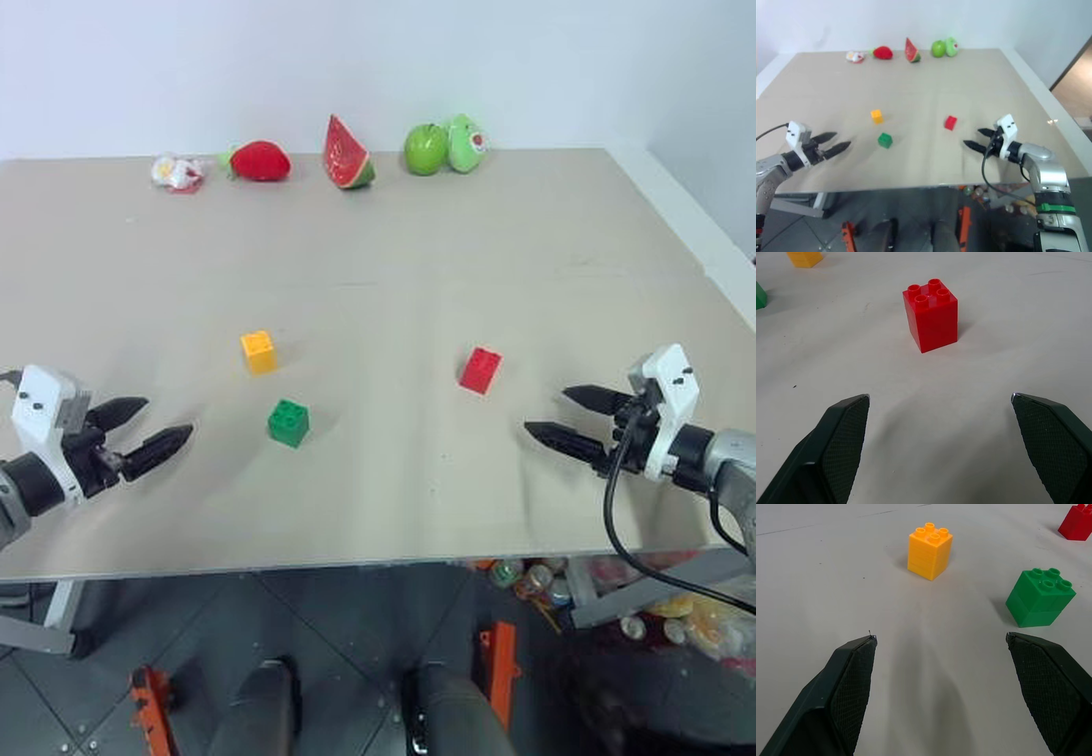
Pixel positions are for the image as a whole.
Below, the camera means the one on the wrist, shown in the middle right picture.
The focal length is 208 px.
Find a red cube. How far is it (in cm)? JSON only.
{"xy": [930, 313], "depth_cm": 13.7}
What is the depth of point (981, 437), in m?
0.109
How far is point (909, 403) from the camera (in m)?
0.130
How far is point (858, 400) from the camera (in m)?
0.088
